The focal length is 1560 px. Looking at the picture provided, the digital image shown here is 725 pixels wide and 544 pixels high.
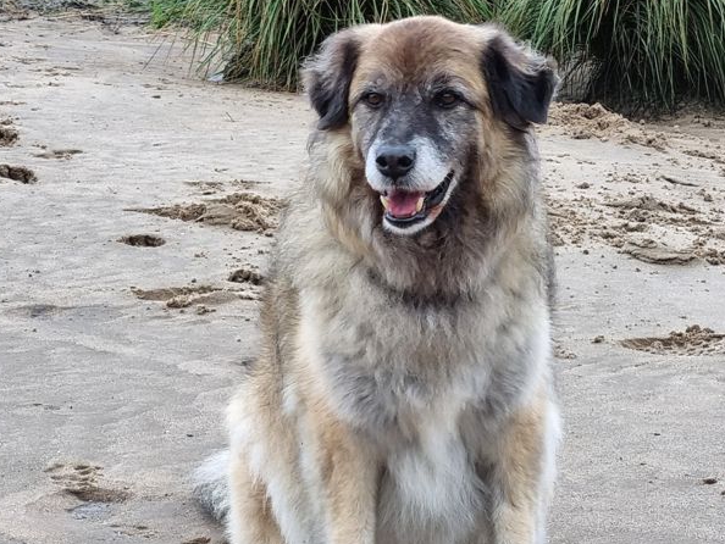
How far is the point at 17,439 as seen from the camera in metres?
5.04

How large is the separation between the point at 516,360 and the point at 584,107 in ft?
20.8

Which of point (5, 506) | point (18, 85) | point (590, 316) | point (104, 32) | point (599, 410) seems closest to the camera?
point (5, 506)

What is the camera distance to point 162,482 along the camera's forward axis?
15.9ft

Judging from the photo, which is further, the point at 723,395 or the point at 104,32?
the point at 104,32

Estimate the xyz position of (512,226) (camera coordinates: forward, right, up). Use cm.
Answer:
(392, 37, 11)

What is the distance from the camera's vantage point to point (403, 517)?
12.9ft

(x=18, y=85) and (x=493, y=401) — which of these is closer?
(x=493, y=401)

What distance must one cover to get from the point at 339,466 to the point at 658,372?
2277 millimetres

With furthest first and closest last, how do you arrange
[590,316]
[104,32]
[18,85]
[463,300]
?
1. [104,32]
2. [18,85]
3. [590,316]
4. [463,300]

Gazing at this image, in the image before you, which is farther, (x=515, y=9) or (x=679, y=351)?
(x=515, y=9)

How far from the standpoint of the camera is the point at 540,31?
34.6 ft

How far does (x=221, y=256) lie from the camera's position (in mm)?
7006

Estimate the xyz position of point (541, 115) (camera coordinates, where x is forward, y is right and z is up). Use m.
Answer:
(3.94, 0.45, 0.39)

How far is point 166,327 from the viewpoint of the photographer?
244 inches

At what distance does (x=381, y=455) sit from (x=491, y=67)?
1013 mm

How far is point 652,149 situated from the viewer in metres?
9.37

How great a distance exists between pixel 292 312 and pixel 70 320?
2338 millimetres

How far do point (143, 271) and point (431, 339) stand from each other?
125 inches

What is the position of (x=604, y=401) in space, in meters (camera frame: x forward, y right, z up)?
(5.57, 0.86, -0.46)

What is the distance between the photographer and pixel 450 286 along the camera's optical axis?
3848 millimetres

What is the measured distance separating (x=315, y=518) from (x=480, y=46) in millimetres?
1282

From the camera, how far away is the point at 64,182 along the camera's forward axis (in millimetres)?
7845
